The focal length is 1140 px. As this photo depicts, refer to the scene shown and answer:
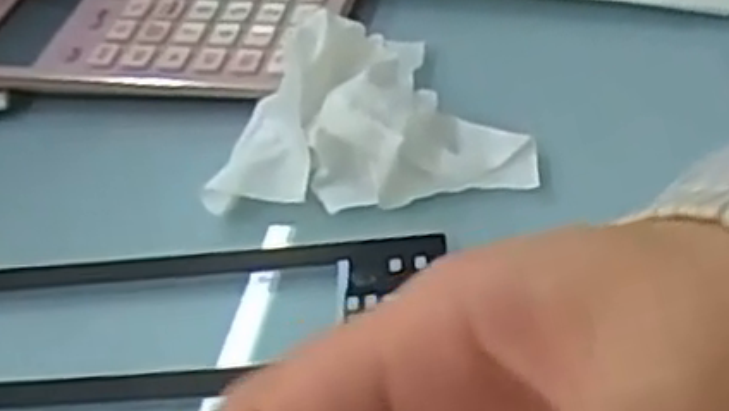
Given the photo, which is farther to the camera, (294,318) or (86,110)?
(86,110)

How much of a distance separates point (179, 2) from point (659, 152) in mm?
221

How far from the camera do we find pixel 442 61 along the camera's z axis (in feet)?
1.614

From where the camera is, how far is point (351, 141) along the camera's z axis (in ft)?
1.344

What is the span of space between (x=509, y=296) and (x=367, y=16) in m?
0.341

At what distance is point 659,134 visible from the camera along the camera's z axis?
480 mm

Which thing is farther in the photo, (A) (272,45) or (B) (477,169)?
(A) (272,45)

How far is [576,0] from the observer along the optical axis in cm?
48.8

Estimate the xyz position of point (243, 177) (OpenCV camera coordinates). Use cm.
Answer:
(-4.3, -1.0, 41.9)

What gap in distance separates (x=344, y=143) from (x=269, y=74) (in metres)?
0.072

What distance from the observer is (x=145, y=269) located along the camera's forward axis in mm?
407

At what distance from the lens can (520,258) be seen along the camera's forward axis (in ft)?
0.658

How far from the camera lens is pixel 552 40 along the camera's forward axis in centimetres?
48.7

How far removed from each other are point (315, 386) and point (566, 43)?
1.053 feet

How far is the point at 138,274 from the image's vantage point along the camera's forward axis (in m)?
0.407

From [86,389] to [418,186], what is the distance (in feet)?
0.430

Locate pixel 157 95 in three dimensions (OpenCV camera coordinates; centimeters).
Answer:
(-8.4, -4.5, 48.0)

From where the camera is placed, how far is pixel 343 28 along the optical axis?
1.408 ft

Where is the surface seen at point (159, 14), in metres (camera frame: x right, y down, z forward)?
(-0.089, -0.083, 0.512)

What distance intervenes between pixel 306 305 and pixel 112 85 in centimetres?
15.5

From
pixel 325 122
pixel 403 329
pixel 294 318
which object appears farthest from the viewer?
pixel 325 122

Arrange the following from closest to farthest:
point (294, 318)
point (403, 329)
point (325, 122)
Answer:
1. point (403, 329)
2. point (294, 318)
3. point (325, 122)

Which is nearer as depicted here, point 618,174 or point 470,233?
point 470,233
